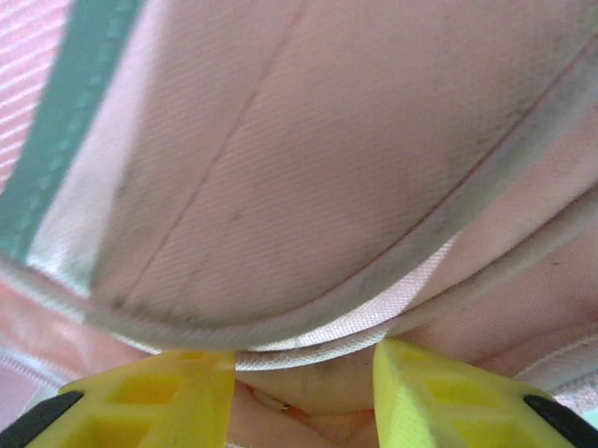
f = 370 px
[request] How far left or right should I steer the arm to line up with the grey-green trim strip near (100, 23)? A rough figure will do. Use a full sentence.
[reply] The TCP must translate sideways to align with the grey-green trim strip near (100, 23), by 4cm left.
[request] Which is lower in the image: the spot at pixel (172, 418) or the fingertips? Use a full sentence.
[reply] In the image, the spot at pixel (172, 418) appears lower than the fingertips.
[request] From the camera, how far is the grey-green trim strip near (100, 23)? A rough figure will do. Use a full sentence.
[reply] In this image, the depth of the grey-green trim strip near (100, 23) is roughly 7cm.
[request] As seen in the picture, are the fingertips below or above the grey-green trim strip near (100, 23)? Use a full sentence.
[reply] The fingertips appear below the grey-green trim strip near (100, 23) in the picture.
